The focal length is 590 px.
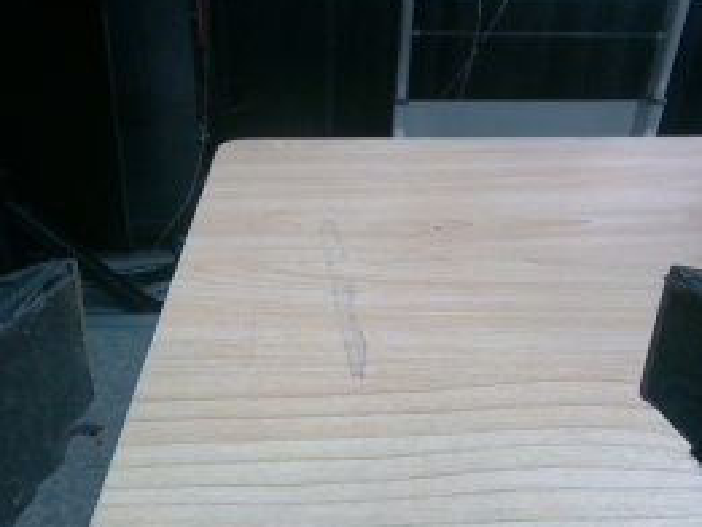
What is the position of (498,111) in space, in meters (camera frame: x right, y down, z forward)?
(0.394, -0.408, 1.597)

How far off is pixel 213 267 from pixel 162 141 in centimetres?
119.8

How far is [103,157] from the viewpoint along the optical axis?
4.380ft

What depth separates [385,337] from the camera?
239mm

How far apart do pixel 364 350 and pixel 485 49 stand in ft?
4.911

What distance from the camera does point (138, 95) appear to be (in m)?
1.317

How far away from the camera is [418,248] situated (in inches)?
12.18

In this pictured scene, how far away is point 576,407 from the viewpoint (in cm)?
20.7

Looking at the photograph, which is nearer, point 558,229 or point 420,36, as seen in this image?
point 558,229

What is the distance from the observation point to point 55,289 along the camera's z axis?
77mm

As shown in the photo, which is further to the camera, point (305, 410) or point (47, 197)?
point (47, 197)

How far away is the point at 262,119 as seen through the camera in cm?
157.5

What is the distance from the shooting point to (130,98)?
4.315 ft

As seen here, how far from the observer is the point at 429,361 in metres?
0.226

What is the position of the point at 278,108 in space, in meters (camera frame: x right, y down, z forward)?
(-0.198, -0.416, 1.565)

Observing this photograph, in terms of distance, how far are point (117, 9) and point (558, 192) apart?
45.64 inches

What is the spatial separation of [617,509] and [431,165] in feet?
0.964

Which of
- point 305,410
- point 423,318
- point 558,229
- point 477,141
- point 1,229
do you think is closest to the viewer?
point 305,410

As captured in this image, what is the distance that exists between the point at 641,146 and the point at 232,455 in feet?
1.417

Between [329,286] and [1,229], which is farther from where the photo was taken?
[1,229]

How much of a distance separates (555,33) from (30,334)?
169.3cm

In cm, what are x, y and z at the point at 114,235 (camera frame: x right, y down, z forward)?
(-59.6, -7.1, 143.0)

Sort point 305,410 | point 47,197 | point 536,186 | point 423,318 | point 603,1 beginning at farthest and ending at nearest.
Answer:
point 603,1, point 47,197, point 536,186, point 423,318, point 305,410
